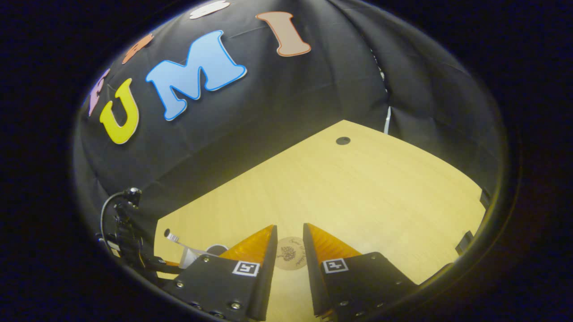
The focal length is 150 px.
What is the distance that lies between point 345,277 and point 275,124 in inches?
21.84

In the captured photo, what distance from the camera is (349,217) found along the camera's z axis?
28.2 cm

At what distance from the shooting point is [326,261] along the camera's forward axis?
72 millimetres

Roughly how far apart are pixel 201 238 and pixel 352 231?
1.499 feet

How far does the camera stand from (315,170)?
0.45m

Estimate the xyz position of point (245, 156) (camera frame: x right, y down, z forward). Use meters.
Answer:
(-0.150, -0.086, 0.574)

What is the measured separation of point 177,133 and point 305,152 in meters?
0.50

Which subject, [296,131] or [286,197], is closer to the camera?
[286,197]

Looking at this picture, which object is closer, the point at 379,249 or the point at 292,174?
the point at 379,249

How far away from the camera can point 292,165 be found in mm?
517

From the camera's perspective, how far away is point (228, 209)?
1.544 feet

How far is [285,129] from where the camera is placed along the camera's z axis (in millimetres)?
556

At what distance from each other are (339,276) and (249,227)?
0.35 meters

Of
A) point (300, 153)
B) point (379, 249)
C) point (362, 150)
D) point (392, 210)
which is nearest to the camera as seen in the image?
point (379, 249)

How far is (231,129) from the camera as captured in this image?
1.587 ft

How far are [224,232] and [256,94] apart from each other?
0.52 metres

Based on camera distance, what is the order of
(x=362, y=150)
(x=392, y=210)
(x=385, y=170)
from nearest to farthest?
(x=392, y=210) < (x=385, y=170) < (x=362, y=150)

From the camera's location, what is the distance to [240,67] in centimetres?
34.0

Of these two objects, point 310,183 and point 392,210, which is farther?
point 310,183

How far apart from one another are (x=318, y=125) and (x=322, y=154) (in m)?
0.19

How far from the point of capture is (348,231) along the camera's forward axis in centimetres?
25.7

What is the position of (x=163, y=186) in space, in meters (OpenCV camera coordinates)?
(-0.581, 0.061, 0.538)

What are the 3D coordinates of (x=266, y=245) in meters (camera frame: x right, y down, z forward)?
(-0.013, 0.062, 0.101)
